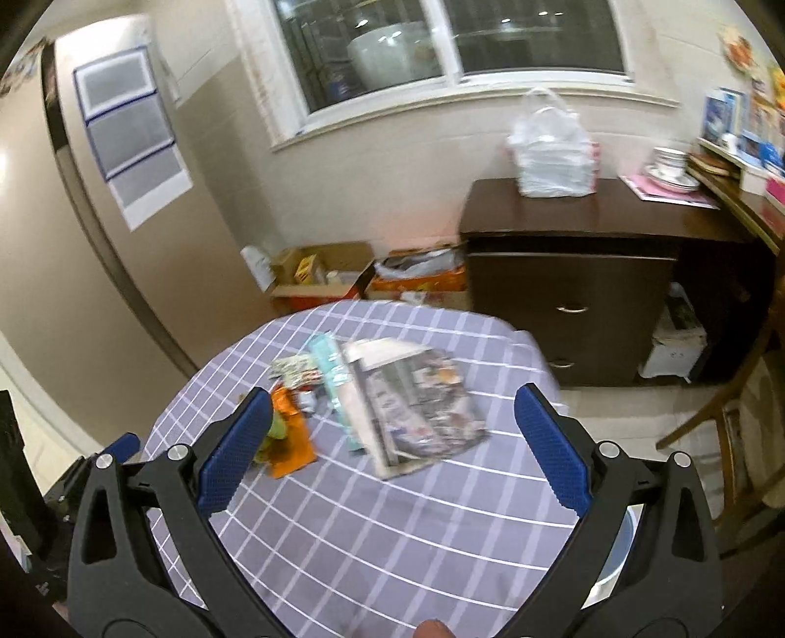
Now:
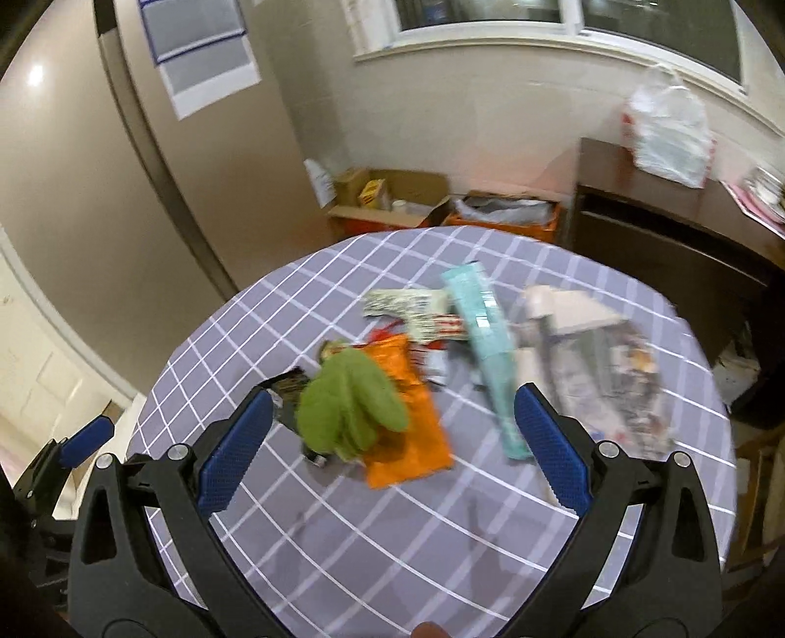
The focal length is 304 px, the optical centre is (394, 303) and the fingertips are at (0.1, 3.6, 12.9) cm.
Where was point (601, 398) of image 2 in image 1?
[407, 406]
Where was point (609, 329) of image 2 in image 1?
[410, 359]
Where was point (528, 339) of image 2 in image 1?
[349, 376]
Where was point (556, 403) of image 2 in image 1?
[372, 413]
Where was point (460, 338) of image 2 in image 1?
[321, 382]
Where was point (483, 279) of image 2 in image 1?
[331, 343]
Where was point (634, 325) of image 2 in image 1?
[435, 352]
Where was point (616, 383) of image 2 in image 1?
[421, 394]
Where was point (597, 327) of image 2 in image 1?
[398, 360]
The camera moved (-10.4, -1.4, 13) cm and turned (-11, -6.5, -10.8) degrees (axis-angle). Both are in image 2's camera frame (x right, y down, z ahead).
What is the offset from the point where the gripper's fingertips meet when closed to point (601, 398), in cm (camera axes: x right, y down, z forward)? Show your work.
Same point in image 1: (407, 406)
Lens distortion: too large to triangulate
Depth ≈ 15.6 cm
Right of the camera ≈ 13.4 cm
Down from the camera ≈ 6.2 cm
From the fingertips = (right, down, depth) − fingertips = (13.4, 6.2, 15.6) − (0.1, 3.6, 12.9) = (13.3, 2.6, 2.7) cm
Would closing now pinch that exact spot? no
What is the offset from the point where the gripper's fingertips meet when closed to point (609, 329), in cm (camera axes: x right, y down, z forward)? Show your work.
Same point in image 1: (410, 359)
Lens distortion: too large to triangulate
Depth ≈ 17.0 cm
Right of the camera ≈ 14.8 cm
Down from the camera ≈ 1.8 cm
From the fingertips = (right, down, depth) − fingertips = (14.8, 1.8, 17.0) − (0.1, 3.6, 12.9) = (14.7, -1.8, 4.1) cm
Would closing now pinch that exact spot? no
